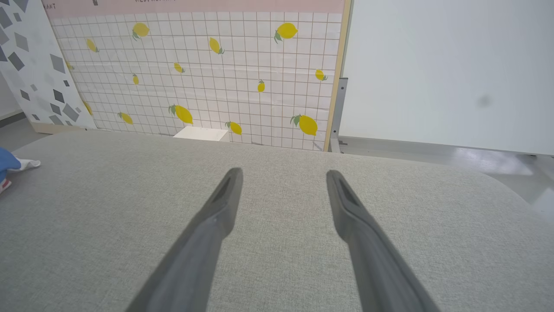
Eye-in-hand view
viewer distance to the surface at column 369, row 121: 104.1 cm
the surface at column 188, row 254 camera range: 6.3 cm
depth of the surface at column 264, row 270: 22.3 cm
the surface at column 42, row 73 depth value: 102.1 cm
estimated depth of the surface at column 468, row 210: 31.0 cm
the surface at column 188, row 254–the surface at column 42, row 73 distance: 158.0 cm
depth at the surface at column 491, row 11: 73.1 cm
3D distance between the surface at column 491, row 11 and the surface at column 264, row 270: 113.5 cm
